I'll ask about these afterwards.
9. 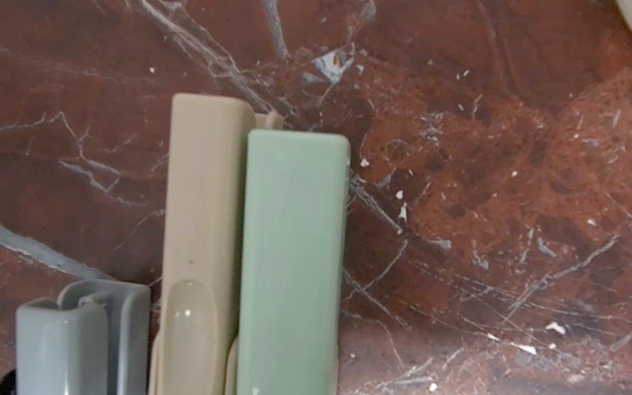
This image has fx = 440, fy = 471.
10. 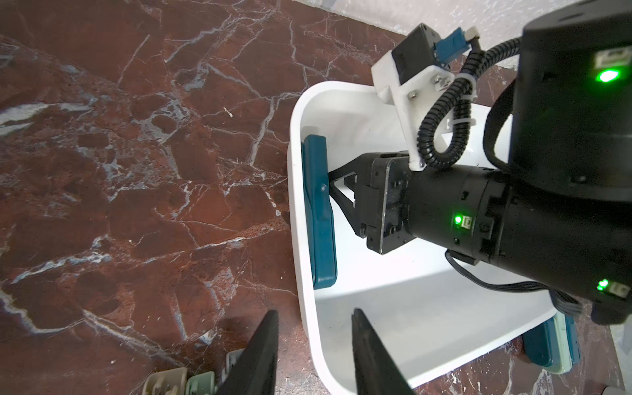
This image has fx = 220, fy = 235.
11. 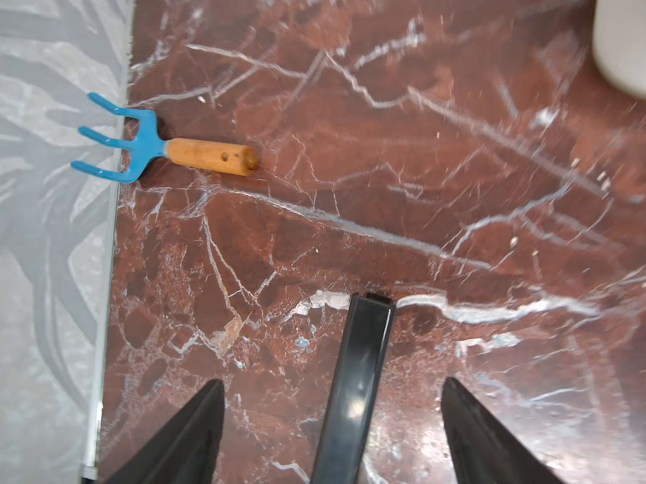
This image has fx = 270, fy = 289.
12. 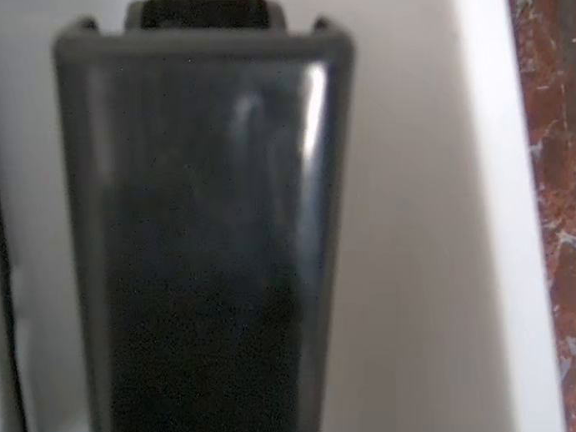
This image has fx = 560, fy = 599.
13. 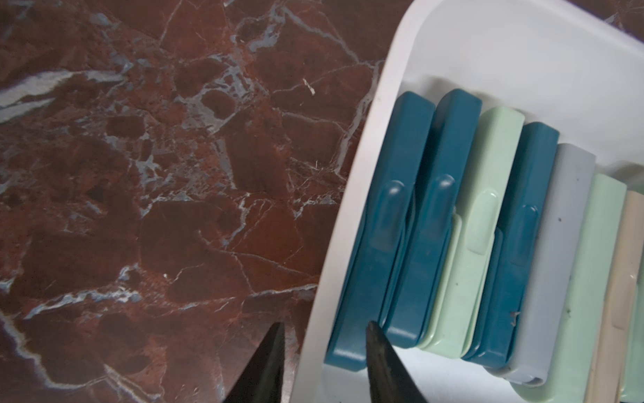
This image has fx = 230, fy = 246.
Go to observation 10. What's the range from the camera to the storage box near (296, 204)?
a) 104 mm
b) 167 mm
b) 167 mm
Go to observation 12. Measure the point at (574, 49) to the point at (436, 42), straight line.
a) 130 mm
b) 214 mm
a) 130 mm
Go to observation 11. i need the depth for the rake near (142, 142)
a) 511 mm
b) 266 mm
b) 266 mm
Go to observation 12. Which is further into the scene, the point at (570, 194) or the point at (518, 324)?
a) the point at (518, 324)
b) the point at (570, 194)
b) the point at (570, 194)
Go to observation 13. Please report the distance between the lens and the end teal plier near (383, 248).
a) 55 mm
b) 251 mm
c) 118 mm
c) 118 mm
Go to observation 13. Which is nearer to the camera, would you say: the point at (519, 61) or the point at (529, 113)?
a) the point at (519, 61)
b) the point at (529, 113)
a) the point at (519, 61)
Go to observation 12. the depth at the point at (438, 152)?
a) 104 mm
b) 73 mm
b) 73 mm
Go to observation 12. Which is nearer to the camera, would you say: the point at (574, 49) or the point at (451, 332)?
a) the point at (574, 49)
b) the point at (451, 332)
b) the point at (451, 332)
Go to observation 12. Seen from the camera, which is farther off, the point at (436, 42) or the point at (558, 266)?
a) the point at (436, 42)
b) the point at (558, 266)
b) the point at (558, 266)
